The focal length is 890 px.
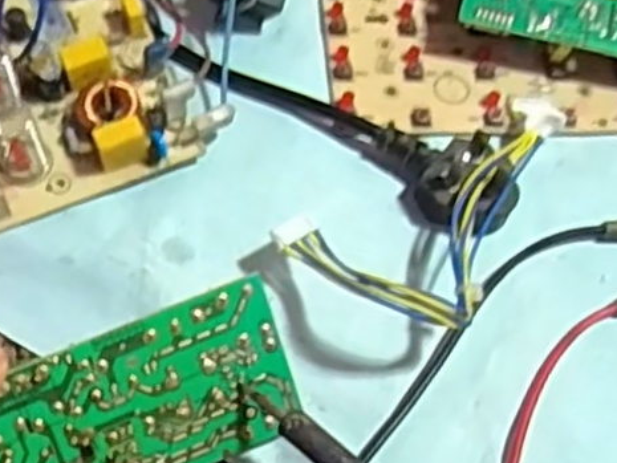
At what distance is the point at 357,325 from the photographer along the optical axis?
323 mm

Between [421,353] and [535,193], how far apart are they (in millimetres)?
84

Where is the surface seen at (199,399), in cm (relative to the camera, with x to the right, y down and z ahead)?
(-3.6, 5.5, 28.2)

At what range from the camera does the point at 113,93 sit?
13.25 inches

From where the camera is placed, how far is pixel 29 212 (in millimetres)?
326

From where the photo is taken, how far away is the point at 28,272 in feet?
1.04

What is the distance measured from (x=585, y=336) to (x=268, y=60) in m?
0.17

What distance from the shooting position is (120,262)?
1.054 feet

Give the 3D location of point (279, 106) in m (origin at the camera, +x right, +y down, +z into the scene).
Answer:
(-0.013, -0.048, 0.364)

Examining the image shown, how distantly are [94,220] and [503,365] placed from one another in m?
0.16

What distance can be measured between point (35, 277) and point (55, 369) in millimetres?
63

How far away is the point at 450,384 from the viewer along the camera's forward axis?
316 millimetres

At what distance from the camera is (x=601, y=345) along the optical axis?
12.96 inches

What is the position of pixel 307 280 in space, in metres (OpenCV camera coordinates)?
(-0.001, 0.019, 0.329)

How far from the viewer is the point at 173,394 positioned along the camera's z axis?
279 millimetres

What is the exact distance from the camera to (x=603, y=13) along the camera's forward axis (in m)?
0.38

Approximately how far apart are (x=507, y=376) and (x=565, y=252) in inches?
2.30
